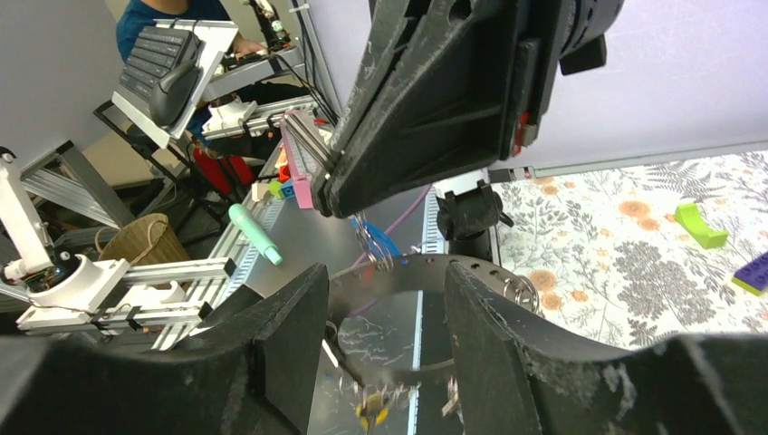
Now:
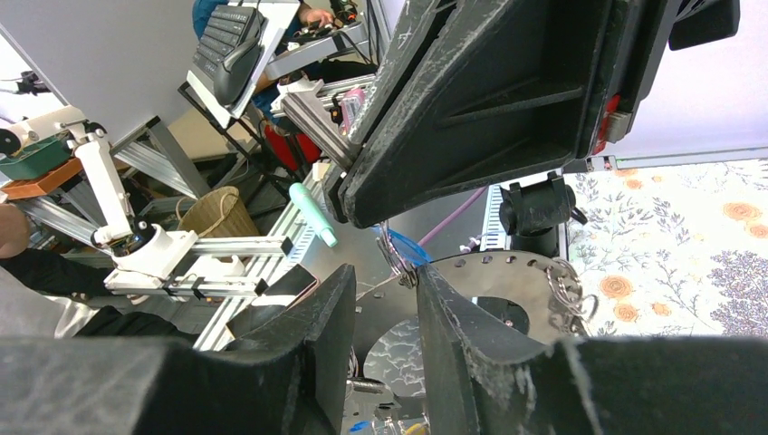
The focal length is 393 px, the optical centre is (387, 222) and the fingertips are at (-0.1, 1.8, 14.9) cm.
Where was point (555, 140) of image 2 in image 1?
[483, 146]
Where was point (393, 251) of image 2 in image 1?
[370, 241]
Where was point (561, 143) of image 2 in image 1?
[488, 148]
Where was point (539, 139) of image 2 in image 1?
[471, 146]
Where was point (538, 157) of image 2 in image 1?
[471, 159]
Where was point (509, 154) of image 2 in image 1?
[450, 157]
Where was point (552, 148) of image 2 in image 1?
[481, 152]
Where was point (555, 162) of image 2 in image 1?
[484, 163]
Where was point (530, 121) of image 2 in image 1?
[464, 132]
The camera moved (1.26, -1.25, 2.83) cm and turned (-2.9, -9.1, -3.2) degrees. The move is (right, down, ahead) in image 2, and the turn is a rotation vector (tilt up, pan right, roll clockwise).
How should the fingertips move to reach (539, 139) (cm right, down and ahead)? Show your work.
Same point in image 1: (471, 146)
Lens distortion: small, but the point shifts too little to triangulate reliably
Depth ≈ 13.4 cm
Right of the camera = (x − centre x) × depth ÷ focal length = (539 − 387) × 13.4 ÷ 393 = 5.2 cm
Down from the camera = (y − centre y) × depth ÷ focal length = (139 − 222) × 13.4 ÷ 393 = -2.8 cm
Offset = (right, down, depth) − fingertips = (5.2, -2.8, 13.4) − (-0.1, 1.8, 14.9) = (5.3, -4.6, -1.5) cm
Between the fingers? no
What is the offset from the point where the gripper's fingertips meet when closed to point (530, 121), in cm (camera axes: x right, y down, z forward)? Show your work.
Same point in image 1: (464, 132)
Lens distortion: small
Without the rotation = (464, 132) rotated by (2.9, 9.1, 3.2) degrees = (539, 113)
Parallax in x = 539 − 530 = 9 px, too small to triangulate
Depth ≈ 13.1 cm
Right of the camera = (x − centre x) × depth ÷ focal length = (530 − 387) × 13.1 ÷ 393 = 4.8 cm
Down from the camera = (y − centre y) × depth ÷ focal length = (121 − 222) × 13.1 ÷ 393 = -3.4 cm
Offset = (right, down, depth) − fingertips = (4.8, -3.4, 13.1) − (-0.1, 1.8, 14.9) = (4.9, -5.2, -1.8) cm
Between the fingers? no
